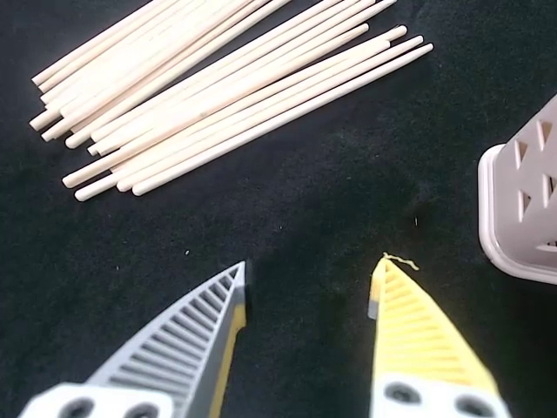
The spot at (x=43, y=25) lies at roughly 9.0 inches from the camera.
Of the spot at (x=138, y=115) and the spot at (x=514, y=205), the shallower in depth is the spot at (x=514, y=205).
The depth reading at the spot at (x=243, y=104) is 8.4 inches.
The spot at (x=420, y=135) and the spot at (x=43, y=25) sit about 8.7 inches from each other.
